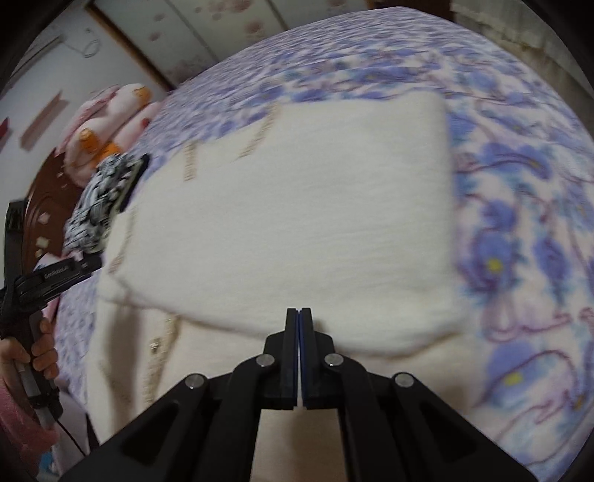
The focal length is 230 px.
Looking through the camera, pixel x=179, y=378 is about 0.16 metres away.
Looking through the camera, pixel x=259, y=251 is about 0.18 metres away.
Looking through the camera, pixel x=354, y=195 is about 0.16 metres away.
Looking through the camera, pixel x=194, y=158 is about 0.33 metres away.
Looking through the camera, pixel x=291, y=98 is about 0.28 metres away.
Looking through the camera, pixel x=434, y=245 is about 0.12 metres away.
